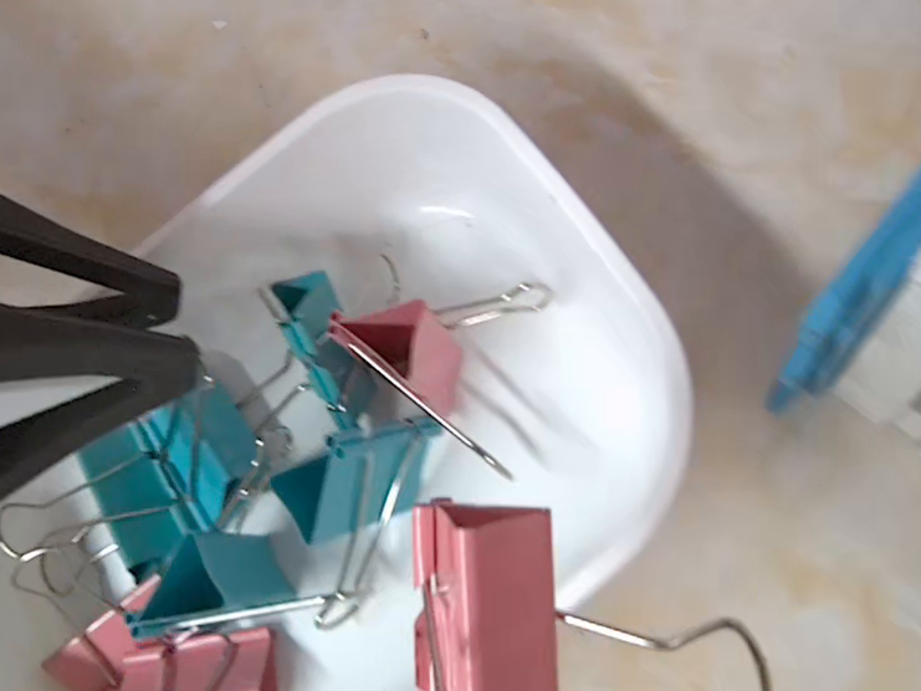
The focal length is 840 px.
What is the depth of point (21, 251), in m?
0.233
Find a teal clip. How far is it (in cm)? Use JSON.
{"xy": [344, 490], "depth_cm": 25.3}
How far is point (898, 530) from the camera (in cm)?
25.5
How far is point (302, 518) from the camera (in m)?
0.250
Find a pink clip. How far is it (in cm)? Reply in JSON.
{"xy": [220, 687], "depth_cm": 27.2}
